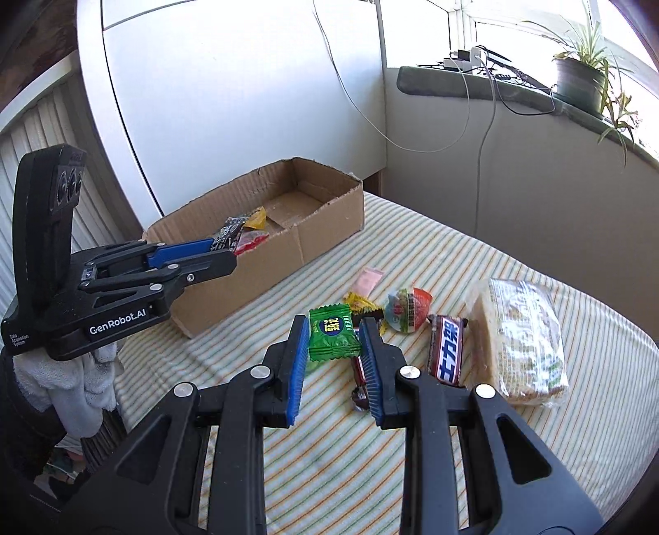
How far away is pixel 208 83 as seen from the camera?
29.6 centimetres

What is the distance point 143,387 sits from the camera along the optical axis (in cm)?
17.9

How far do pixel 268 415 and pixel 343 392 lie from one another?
0.133 metres

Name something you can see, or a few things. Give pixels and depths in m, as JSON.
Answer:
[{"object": "green candy packet", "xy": [333, 333], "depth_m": 0.120}, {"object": "wrapped bread pack", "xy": [523, 342], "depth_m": 0.141}, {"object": "box", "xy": [267, 268], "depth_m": 0.241}, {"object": "pink sachet", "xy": [367, 282], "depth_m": 0.251}, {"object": "black packet", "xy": [226, 237], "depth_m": 0.276}]

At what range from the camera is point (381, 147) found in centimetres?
68.7

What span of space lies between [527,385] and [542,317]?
0.062 metres

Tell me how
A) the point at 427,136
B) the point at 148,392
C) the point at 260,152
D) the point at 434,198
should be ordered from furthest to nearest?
1. the point at 434,198
2. the point at 427,136
3. the point at 260,152
4. the point at 148,392

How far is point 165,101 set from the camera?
0.263 m

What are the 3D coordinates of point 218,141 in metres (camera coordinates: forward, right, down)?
(0.366, -0.189, -0.199)

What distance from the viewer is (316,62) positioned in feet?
1.332

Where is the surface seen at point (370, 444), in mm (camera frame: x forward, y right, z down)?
(144, 28, 133)

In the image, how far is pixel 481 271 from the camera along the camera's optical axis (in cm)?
24.5

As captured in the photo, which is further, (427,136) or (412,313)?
(427,136)

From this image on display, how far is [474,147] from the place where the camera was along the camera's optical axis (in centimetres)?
48.9

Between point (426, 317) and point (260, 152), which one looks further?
point (260, 152)

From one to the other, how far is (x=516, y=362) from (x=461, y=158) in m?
0.546

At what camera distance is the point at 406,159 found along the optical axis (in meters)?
0.664
